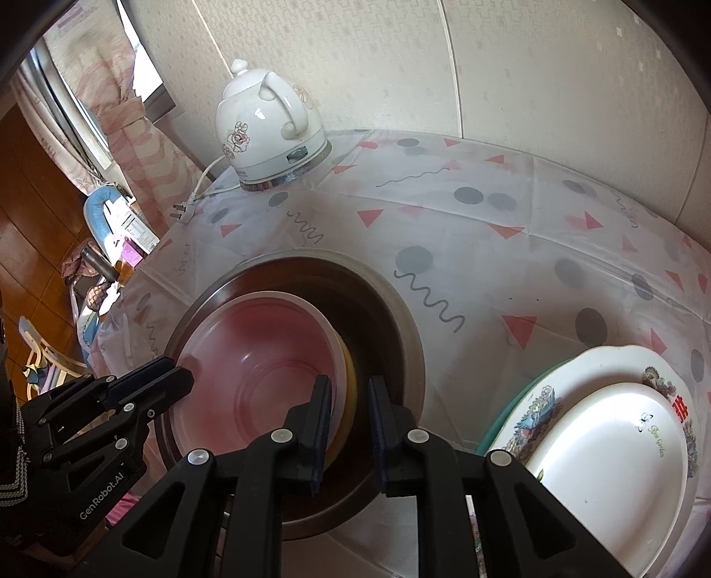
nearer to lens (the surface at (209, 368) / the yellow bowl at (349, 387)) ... the yellow bowl at (349, 387)
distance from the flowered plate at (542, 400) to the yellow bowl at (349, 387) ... 9.8 centimetres
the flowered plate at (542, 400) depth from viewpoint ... 10.6 centimetres
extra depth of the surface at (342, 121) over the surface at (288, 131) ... 9.5 centimetres
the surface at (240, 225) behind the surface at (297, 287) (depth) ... 13.5 centimetres
